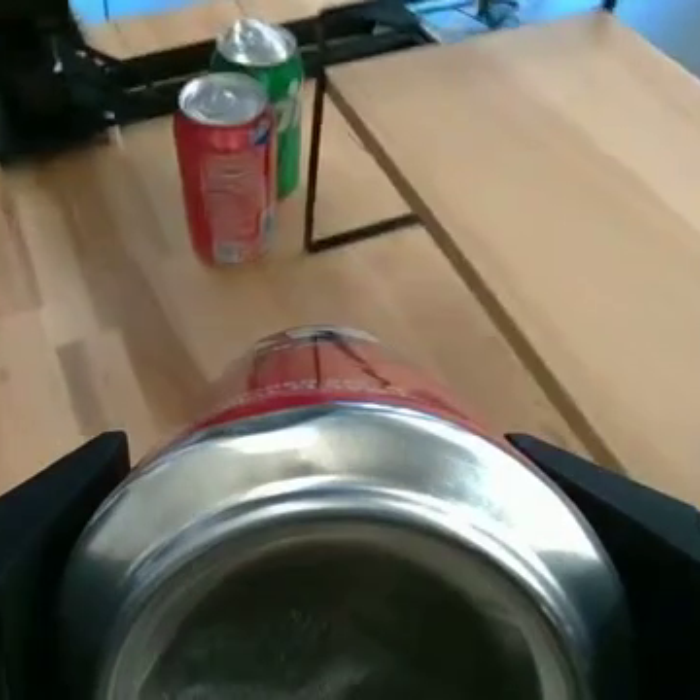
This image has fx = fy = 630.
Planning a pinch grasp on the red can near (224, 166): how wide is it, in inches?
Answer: 2.4 in
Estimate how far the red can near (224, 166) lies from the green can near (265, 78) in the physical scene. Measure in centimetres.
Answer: 7.0 cm
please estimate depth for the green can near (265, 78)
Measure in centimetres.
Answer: 41.0 cm
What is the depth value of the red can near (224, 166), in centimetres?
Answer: 39.1 cm
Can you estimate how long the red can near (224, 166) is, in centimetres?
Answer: 12.7 cm
